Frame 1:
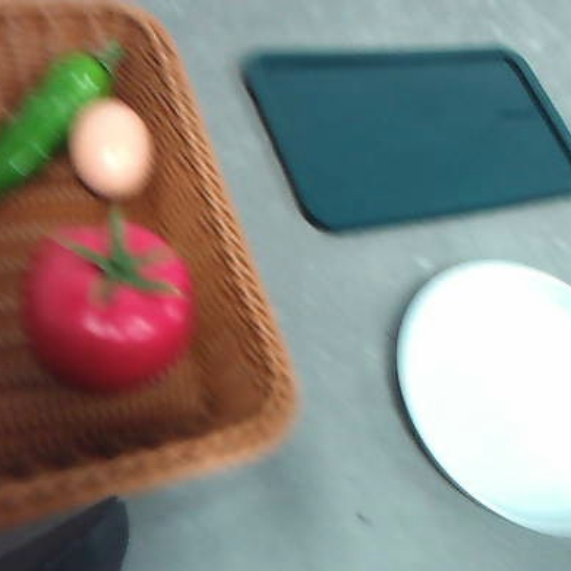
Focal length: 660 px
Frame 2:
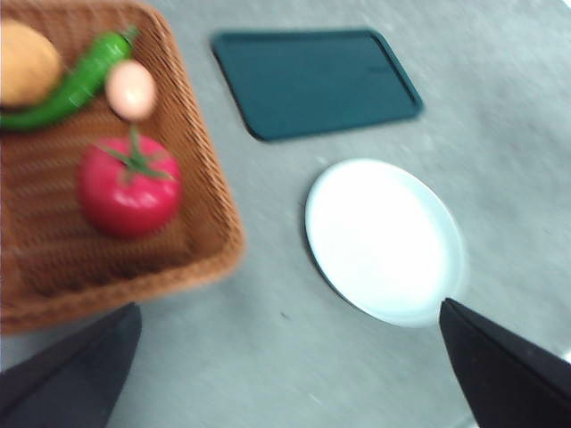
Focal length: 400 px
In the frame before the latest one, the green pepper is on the left.
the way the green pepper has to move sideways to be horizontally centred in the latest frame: right.
